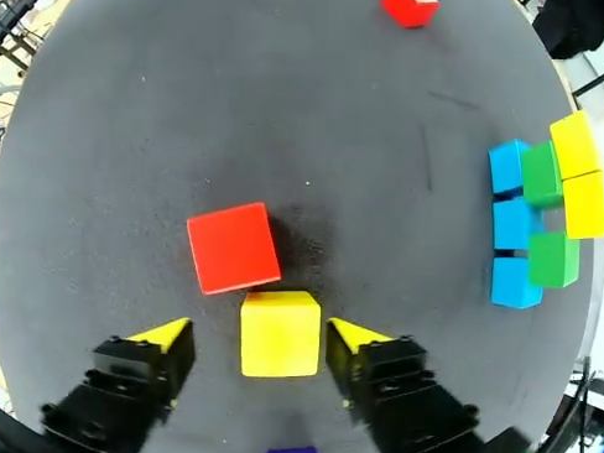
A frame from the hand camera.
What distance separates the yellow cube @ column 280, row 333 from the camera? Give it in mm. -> About 90 millimetres.
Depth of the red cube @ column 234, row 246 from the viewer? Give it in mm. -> About 93 millimetres.
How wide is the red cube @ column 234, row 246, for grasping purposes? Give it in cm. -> About 3.0 centimetres.
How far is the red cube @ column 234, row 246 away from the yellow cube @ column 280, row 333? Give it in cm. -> About 3.6 centimetres.
